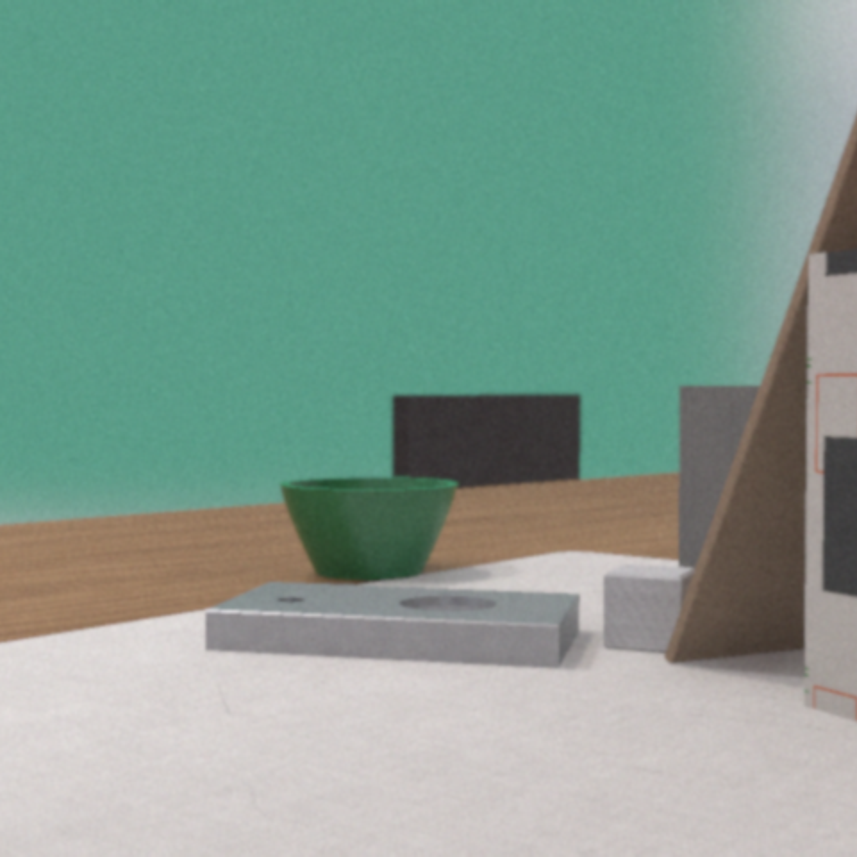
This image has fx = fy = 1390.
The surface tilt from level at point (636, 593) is 90 deg.
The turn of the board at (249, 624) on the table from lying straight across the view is 12 deg.
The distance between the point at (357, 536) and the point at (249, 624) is 173 millimetres.
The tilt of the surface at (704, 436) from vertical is 0 deg.
